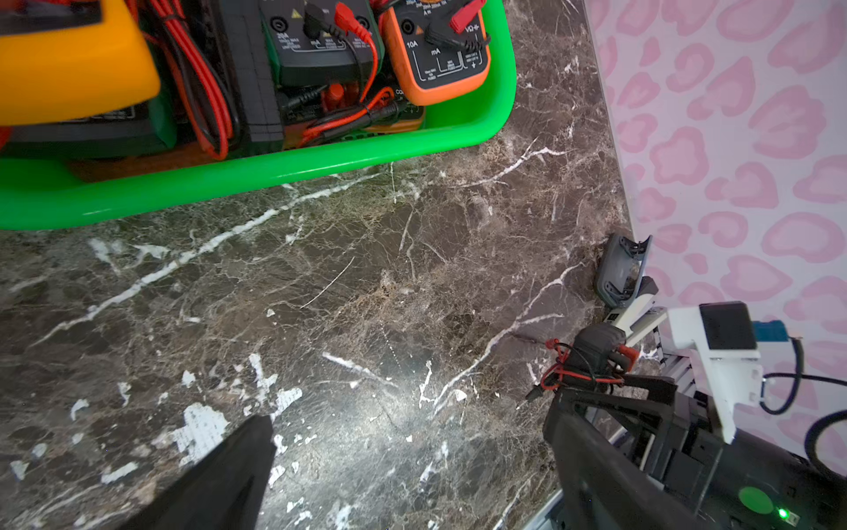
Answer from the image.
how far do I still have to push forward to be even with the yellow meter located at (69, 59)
Roughly 2.4 in.
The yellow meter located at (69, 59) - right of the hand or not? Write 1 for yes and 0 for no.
0
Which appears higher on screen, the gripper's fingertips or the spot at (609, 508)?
The gripper's fingertips.
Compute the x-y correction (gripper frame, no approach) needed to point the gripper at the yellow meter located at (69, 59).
4.8 in left / 4.0 in up.
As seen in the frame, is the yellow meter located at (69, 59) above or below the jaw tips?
Above.
